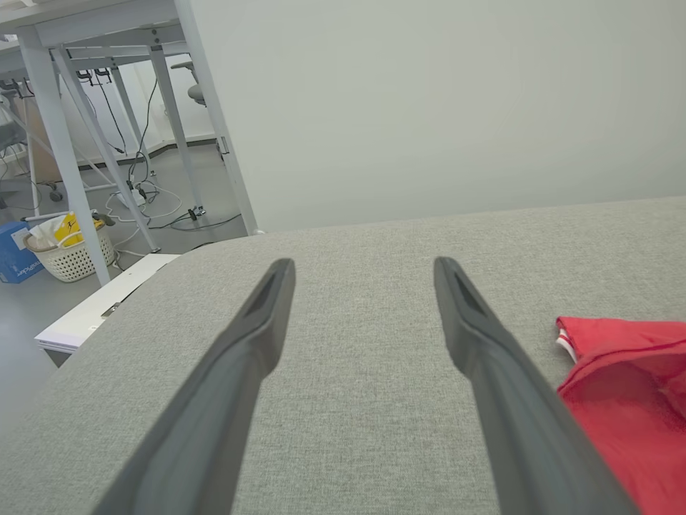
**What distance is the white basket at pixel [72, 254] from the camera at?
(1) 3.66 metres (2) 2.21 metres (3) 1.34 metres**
3

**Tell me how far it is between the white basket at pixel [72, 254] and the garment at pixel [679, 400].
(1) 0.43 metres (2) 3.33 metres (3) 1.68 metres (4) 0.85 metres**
3

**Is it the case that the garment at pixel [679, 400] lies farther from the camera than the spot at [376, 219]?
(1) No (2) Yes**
1

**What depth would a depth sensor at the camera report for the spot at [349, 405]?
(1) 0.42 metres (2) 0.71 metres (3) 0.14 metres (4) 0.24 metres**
4

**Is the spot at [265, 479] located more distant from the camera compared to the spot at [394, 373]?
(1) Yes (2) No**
2

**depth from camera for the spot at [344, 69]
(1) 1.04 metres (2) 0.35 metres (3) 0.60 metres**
3

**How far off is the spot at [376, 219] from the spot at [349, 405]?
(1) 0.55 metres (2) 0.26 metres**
1

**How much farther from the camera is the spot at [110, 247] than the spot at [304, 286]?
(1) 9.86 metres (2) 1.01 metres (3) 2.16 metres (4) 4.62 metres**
2

